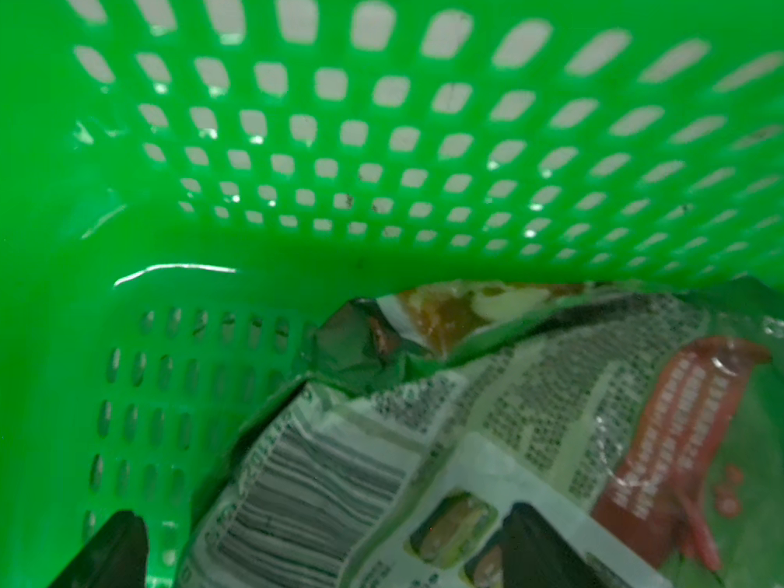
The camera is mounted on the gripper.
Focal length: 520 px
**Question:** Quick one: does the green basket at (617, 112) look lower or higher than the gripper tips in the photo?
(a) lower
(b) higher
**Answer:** (b) higher

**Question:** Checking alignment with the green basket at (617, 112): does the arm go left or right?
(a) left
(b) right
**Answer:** (b) right

